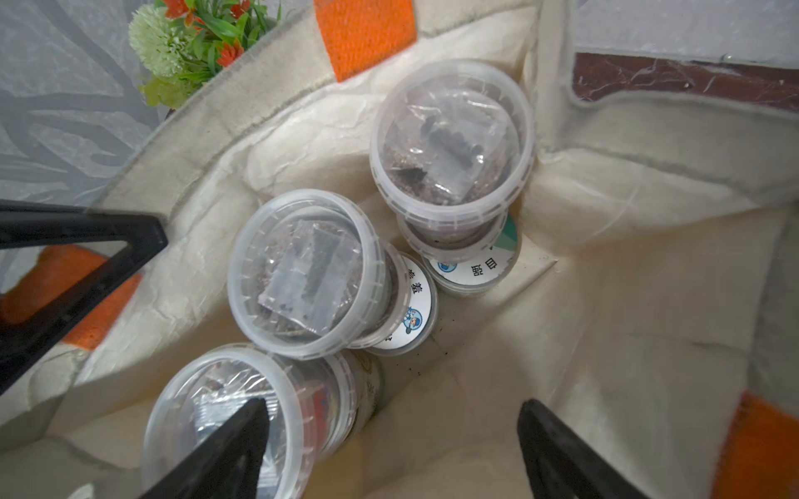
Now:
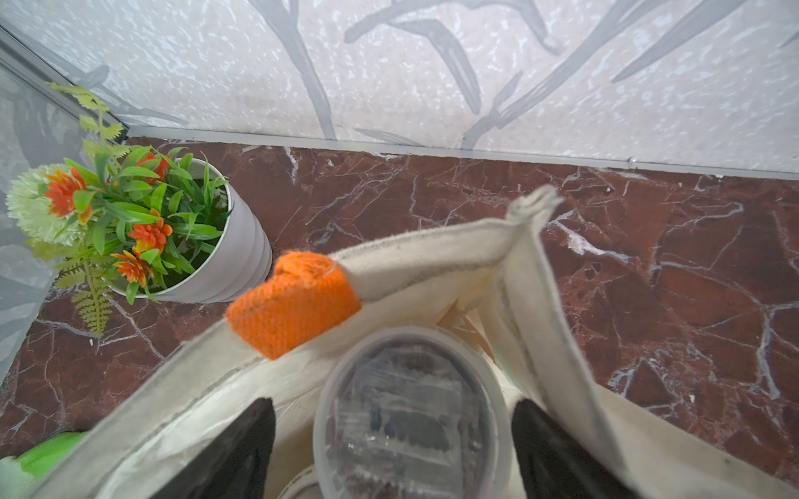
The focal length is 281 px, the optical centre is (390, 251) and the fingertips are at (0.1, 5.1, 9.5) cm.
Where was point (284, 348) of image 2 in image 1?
[349, 69]
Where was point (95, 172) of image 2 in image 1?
out of view
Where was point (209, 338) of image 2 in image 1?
[297, 21]
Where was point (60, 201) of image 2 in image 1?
[174, 3]
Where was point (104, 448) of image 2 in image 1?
[220, 109]
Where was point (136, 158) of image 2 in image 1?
out of view
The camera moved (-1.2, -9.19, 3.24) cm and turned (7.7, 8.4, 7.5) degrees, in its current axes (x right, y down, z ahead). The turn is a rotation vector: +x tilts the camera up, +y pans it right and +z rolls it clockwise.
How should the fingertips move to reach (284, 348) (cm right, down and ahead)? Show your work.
In image 1: (349, 69)
Lens distortion: small, but non-square pixels can throw off triangulation
Estimated depth ~ 10.0 cm
Right of the camera ~ -3.8 cm
Down from the camera ~ 3.2 cm
Offset = (right, down, depth) - fingertips = (-3.8, 3.2, 10.0) - (0.1, 5.1, 9.5) = (-3.9, -1.9, 0.5) cm
If I closed now, would that point be between the fingertips? maybe
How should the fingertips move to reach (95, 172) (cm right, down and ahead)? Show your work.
In image 1: out of view, so can't triangulate
Estimated depth ~ 18.1 cm
Right of the camera ~ -19.1 cm
Down from the camera ~ -4.8 cm
Offset = (right, down, depth) - fingertips = (-19.1, -4.8, 18.1) - (0.1, 5.1, 9.5) = (-19.2, -9.9, 8.6) cm
If I closed now, would that point be between the fingertips? no
